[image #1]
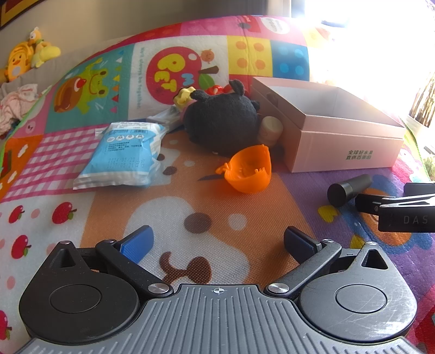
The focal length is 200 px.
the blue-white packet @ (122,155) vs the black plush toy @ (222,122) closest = The blue-white packet.
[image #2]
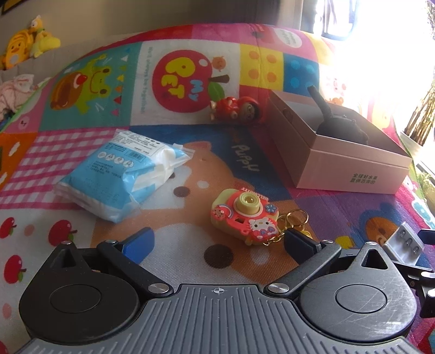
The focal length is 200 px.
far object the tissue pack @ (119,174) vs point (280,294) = The tissue pack @ (119,174).
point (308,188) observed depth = 225 mm.
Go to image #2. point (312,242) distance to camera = 102 mm.
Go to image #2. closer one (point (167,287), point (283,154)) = Point (167,287).
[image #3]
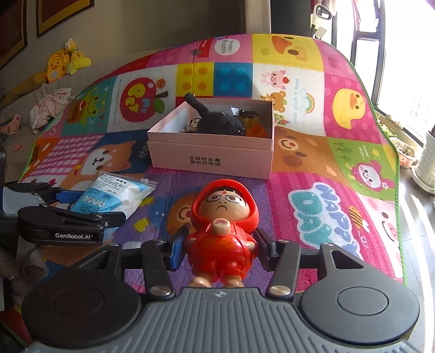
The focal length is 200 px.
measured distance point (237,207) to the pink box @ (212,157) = 184 mm.
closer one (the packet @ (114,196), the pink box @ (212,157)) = The packet.
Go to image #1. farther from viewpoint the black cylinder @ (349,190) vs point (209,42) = Point (209,42).
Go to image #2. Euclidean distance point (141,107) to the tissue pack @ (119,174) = 222 mm.
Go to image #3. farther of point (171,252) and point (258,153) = Point (258,153).
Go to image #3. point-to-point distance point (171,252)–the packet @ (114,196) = 174 mm.
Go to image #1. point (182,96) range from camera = 287 mm.
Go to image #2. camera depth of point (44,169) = 208 mm.
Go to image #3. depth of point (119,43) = 1043 mm.
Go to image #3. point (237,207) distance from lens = 132 mm.
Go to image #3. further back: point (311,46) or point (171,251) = Point (311,46).
